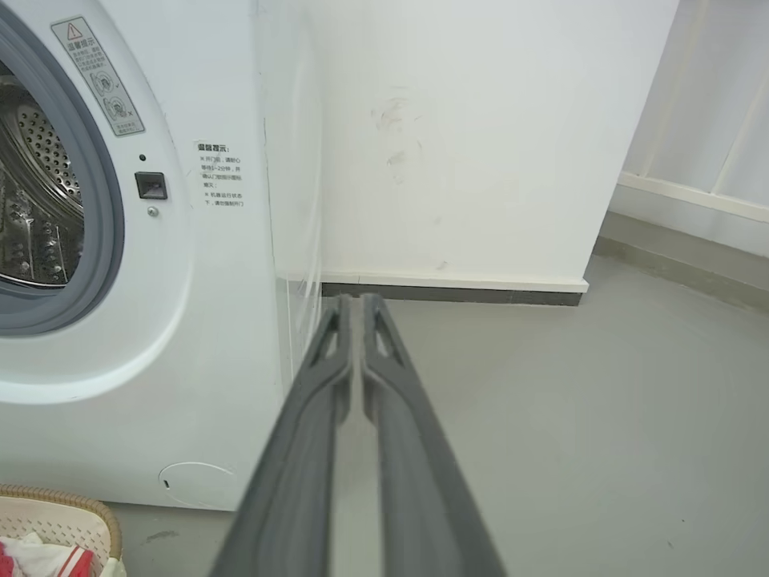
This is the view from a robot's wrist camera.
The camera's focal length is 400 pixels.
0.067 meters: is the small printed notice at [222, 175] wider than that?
no

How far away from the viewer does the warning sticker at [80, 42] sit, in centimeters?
27.3 centimeters

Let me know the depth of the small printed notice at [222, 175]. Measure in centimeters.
30.0 centimeters

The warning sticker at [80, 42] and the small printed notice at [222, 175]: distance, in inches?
5.2 inches

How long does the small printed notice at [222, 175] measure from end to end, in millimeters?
49 millimeters

